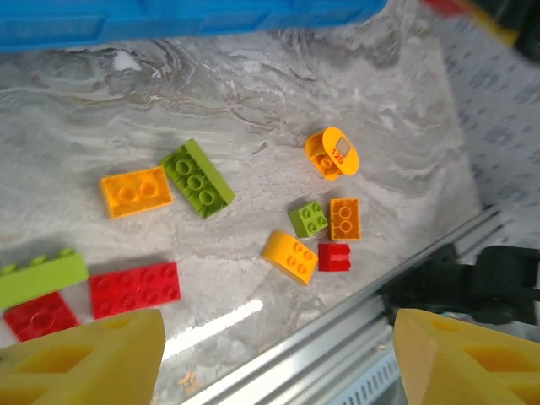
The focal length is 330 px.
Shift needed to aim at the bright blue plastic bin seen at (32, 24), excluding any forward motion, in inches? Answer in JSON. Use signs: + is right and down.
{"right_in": -6.1, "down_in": -3.3}
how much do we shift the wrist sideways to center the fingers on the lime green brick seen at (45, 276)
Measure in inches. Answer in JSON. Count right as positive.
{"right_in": -5.8}
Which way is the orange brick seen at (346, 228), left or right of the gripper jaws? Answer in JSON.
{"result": "right"}
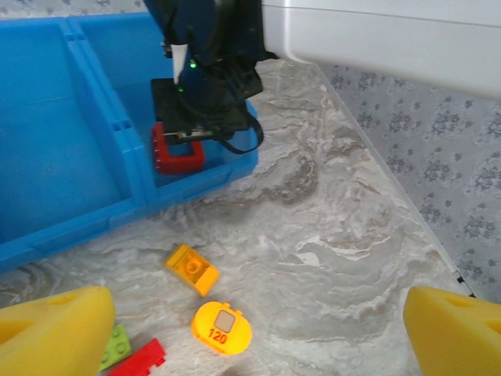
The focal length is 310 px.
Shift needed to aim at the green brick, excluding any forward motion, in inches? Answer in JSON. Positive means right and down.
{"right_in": -5.2, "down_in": 7.6}
